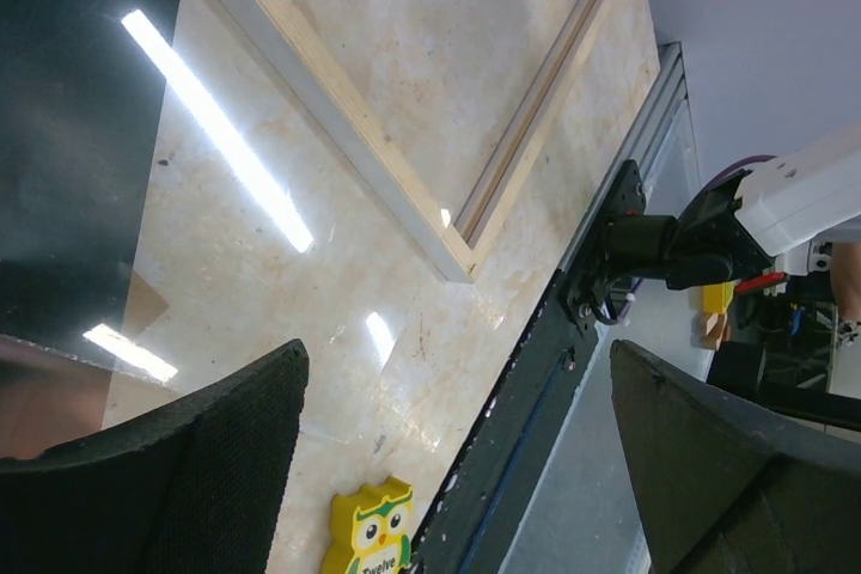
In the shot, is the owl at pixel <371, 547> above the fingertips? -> No.
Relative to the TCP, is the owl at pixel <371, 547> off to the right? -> No.
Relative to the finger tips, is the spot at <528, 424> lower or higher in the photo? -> Lower.
